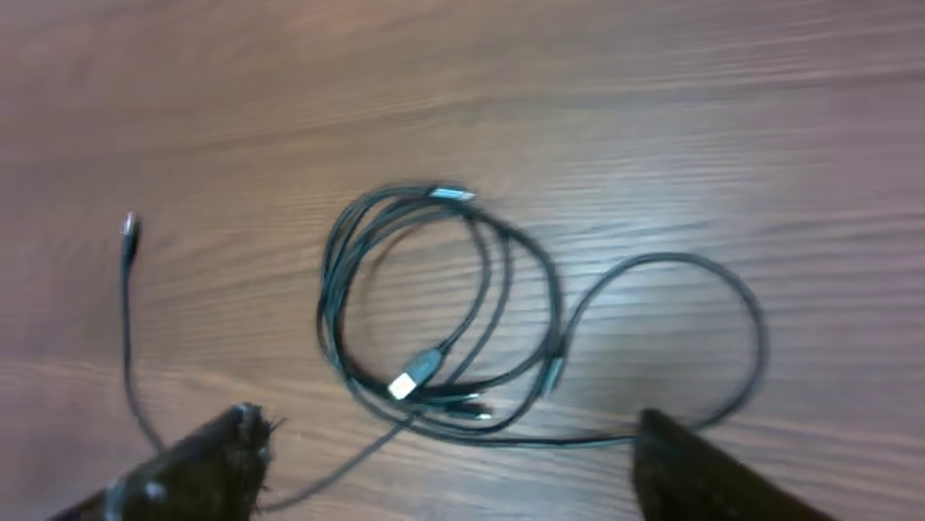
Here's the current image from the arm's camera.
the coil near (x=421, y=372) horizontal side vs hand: Left
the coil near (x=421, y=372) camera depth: 33 cm
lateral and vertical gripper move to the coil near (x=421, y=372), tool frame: Left: 3 cm and down: 14 cm
